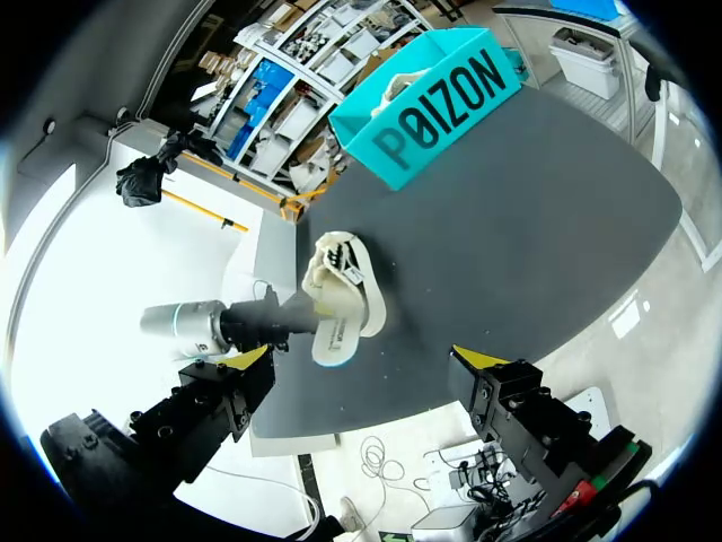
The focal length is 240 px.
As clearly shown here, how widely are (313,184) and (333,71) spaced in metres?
1.305

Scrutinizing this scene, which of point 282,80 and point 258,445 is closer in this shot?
point 258,445

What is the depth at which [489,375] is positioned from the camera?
72mm

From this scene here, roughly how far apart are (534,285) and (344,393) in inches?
14.51

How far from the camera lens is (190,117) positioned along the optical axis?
1.887m

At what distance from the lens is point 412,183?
47.1 centimetres

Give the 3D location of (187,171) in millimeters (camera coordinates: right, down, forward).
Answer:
(-1766, -979, 1781)

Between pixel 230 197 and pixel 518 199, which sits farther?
pixel 230 197

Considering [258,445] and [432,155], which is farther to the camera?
[258,445]

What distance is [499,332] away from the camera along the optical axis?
0.260m

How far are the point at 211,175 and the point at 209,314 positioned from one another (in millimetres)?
2289

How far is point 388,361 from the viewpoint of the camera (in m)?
0.367

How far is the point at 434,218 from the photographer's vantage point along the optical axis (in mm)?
398

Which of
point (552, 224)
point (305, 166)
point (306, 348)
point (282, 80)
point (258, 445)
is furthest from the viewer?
point (305, 166)

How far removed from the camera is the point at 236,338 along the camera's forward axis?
331 mm

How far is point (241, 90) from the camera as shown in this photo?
1.712 m

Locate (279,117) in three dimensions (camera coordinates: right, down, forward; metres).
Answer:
(-0.828, -1.485, 1.921)

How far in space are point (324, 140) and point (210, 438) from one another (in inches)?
101.02

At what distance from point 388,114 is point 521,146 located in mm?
241

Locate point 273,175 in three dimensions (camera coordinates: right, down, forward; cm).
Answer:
(-97.6, -101.1, 234.7)

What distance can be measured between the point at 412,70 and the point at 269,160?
2.084 meters

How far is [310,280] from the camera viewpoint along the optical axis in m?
0.442

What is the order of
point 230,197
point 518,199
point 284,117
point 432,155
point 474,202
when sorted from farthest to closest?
point 230,197 > point 284,117 > point 432,155 > point 474,202 > point 518,199
